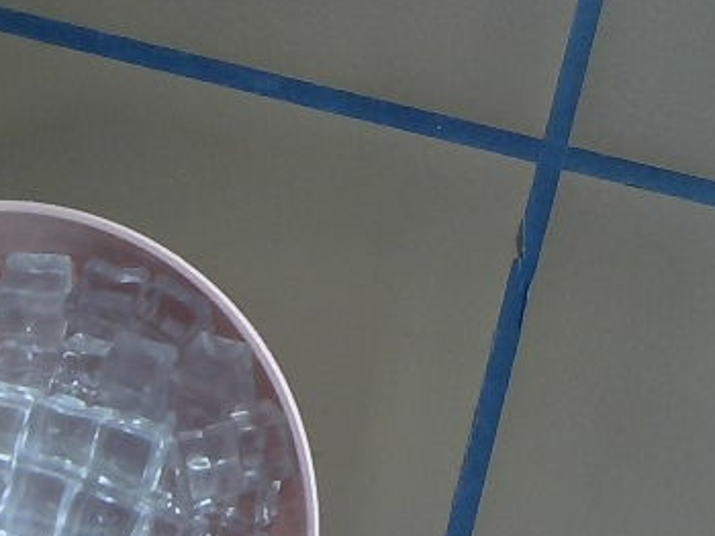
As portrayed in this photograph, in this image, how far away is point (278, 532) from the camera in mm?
341

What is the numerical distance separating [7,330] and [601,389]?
0.225 metres

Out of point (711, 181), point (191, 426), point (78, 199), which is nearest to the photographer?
point (191, 426)

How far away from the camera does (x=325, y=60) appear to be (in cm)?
38.8

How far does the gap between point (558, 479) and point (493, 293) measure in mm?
78

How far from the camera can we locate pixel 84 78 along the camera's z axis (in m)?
0.399

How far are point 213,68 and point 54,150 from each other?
7.4cm

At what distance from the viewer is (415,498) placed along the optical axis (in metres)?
0.388

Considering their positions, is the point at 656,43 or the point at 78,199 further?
the point at 78,199

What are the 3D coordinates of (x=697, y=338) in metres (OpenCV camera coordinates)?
(0.137, 0.029, 0.375)

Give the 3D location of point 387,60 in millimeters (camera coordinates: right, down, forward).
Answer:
(12, -86, 386)

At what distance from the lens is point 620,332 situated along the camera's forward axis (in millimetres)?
378

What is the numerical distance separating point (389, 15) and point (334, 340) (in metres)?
0.136

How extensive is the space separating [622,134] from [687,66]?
0.128 feet

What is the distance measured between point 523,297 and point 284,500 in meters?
0.122

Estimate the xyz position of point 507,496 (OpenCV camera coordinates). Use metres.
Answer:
(0.060, 0.091, 0.384)

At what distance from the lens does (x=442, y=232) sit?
38.5 centimetres

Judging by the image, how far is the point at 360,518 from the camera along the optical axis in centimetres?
39.0

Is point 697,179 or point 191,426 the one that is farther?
point 697,179

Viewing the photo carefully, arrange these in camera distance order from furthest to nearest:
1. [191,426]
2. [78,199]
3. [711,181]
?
[78,199]
[711,181]
[191,426]

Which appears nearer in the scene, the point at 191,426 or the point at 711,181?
the point at 191,426

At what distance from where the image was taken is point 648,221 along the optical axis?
37.6 centimetres

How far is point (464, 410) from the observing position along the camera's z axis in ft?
1.263
